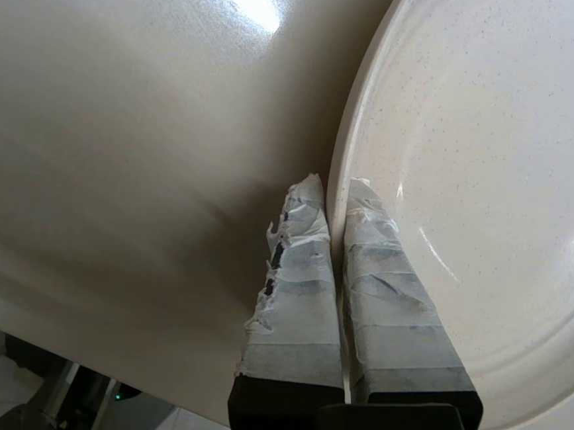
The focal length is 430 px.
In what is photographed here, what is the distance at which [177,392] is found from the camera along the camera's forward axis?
15.0 centimetres

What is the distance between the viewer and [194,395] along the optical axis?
152mm

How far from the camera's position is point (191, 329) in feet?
0.483

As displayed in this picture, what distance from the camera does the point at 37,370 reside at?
0.968 m

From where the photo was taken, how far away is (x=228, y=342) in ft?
0.497

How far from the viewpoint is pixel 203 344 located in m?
0.150
